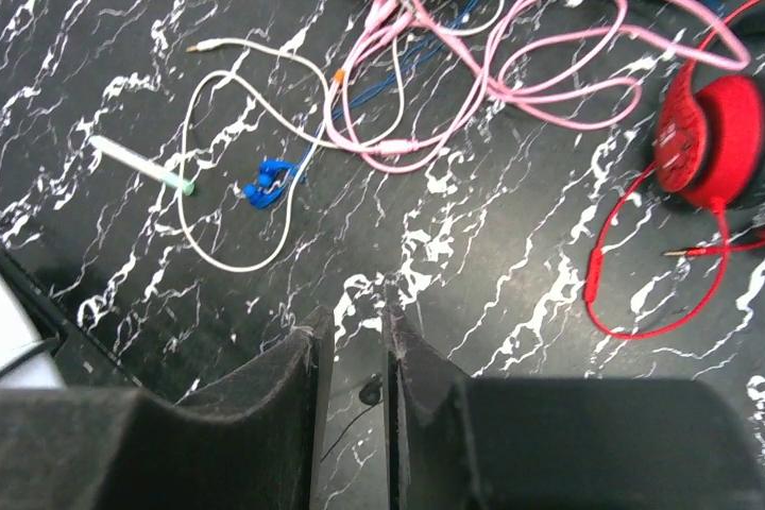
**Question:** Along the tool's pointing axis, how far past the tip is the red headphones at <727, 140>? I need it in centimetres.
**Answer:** 14.8

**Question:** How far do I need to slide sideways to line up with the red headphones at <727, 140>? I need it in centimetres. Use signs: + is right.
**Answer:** 22.1

